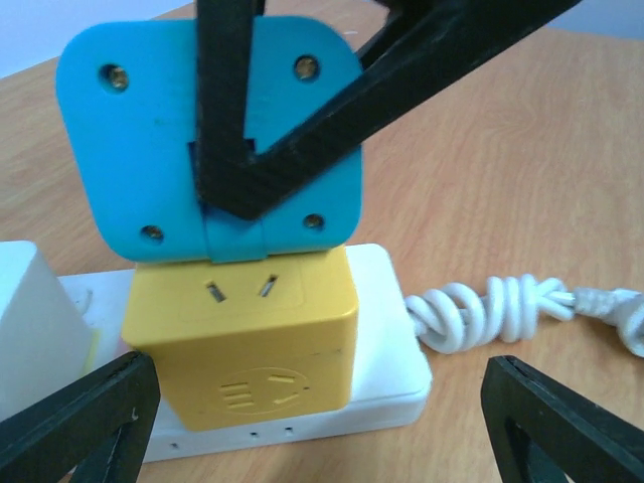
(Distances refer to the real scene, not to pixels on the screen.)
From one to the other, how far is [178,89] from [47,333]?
0.10 metres

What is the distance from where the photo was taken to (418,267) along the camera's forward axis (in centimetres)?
22.1

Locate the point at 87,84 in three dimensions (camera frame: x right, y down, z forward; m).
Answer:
(-0.046, -0.031, 0.078)

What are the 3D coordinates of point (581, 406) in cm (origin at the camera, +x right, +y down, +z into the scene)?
(4.6, 2.9, 6.9)

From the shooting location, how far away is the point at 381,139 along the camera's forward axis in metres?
0.31

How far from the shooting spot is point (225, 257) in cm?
10.0

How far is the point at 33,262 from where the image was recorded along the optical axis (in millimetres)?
122

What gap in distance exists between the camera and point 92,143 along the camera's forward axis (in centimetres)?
8.3

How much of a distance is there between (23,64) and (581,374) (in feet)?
1.88

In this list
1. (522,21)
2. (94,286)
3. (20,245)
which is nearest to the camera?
(522,21)

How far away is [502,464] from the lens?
0.278ft

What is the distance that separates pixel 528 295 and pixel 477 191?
112mm

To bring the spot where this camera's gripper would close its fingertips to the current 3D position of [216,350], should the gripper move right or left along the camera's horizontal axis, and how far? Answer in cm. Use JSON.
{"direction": "left", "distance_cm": 2.6}

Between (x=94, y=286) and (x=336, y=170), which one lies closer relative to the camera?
(x=336, y=170)

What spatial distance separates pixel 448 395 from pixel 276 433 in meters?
0.08

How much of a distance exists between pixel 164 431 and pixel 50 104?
0.36 m

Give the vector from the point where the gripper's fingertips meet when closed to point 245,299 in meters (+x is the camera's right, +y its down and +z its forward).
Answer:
(-0.019, -0.019, 0.003)

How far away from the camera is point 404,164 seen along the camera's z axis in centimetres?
28.9

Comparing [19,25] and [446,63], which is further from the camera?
[19,25]

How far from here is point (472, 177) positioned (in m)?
0.28

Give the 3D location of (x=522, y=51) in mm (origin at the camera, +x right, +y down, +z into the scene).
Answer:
(227, -208, 435)

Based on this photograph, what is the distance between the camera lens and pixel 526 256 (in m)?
0.23

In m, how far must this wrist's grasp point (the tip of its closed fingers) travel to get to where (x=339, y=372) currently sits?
0.02

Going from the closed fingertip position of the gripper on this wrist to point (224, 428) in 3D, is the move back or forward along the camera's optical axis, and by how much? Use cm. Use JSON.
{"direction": "forward", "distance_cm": 3.8}

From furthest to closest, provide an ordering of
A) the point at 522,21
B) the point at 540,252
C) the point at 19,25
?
1. the point at 19,25
2. the point at 540,252
3. the point at 522,21

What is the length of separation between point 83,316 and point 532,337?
204 millimetres

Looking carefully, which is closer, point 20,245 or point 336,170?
point 336,170
